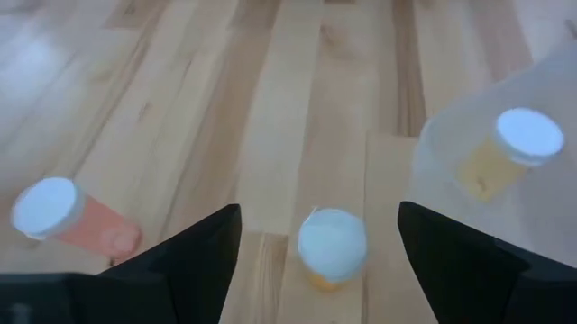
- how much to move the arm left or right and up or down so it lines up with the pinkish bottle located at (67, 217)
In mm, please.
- left by 106 mm and down by 8 mm
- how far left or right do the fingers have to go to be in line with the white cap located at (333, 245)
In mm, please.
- right by 6 mm
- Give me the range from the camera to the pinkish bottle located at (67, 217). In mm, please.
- roughly 123 mm
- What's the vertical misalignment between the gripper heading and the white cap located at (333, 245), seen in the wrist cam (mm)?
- down by 10 mm
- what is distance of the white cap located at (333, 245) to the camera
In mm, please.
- roughly 109 mm
